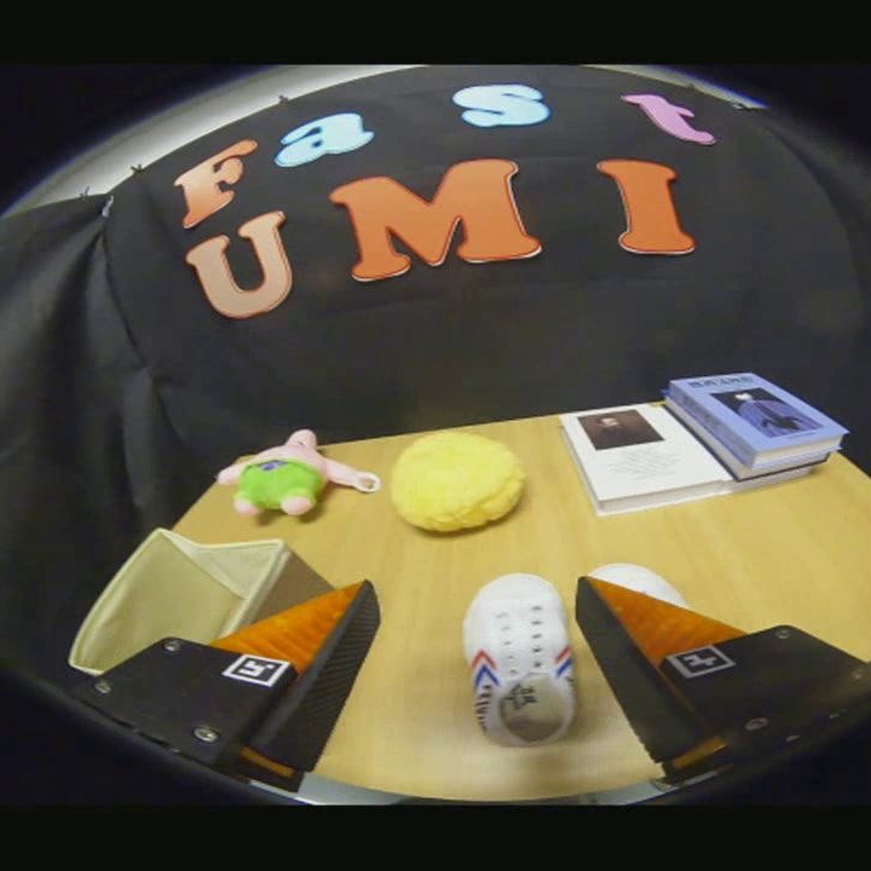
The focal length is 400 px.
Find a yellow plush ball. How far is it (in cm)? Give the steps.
Location: (459, 476)
Edges: (391, 481), (523, 481)
Span in the image = 523 - 391 = 132 px
Actual span ≈ 15.5 cm
Depth = focal length · actual span / span in the image = 400 · 15.5 / 132 = 47.0 cm
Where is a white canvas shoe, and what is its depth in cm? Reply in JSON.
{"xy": [632, 576], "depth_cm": 31.5}
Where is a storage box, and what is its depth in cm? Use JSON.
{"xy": [190, 588], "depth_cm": 29.9}
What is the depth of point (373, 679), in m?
0.290
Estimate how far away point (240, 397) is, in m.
0.854
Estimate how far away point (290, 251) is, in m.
0.648
